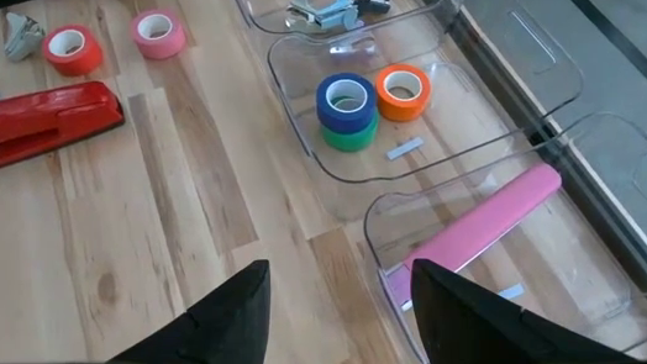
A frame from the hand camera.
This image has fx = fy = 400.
Right or left — which way should the gripper go to back away from the green roll near x=346, y=142? -> left
If the gripper moved straight forward, would it pass the blue roll at a distance of at most 2 cm? True or false? -> false
Would the fingertips overshoot the blue roll near x=346, y=96 if the gripper advanced 60 cm? True or false? -> true
